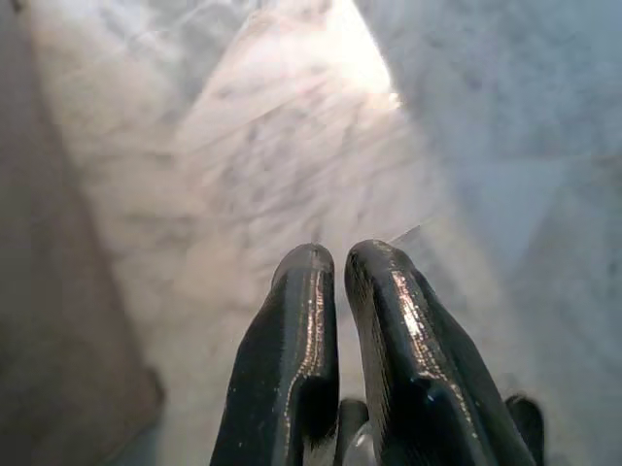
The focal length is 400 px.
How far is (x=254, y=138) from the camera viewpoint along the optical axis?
0.720m

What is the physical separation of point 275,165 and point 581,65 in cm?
66.3

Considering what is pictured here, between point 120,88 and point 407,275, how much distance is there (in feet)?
2.919

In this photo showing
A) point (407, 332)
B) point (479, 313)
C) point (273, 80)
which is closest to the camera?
point (407, 332)

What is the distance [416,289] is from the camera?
0.071 meters

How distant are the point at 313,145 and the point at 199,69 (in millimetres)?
289

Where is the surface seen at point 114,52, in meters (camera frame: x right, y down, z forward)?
(-0.417, -0.372, 0.815)

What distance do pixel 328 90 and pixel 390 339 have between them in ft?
2.402

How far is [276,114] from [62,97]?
458 mm

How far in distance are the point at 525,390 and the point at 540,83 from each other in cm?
59.4

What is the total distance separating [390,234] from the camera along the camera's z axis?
66.9 centimetres

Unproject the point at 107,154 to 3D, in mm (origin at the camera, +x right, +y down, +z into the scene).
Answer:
(-417, -156, 791)

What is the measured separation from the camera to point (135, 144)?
784 millimetres

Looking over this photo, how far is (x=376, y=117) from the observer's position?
0.729m

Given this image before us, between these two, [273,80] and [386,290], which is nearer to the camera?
[386,290]

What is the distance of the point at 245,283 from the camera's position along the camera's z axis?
2.164 ft

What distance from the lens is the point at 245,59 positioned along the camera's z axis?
0.766 metres

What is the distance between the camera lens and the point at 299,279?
7.9cm

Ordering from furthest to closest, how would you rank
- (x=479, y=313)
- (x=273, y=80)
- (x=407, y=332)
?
(x=273, y=80), (x=479, y=313), (x=407, y=332)

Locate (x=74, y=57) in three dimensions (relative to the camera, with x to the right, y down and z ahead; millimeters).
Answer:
(-502, -364, 819)

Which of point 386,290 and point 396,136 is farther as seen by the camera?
point 396,136

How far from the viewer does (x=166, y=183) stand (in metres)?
0.748

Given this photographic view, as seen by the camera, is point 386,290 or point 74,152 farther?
point 74,152
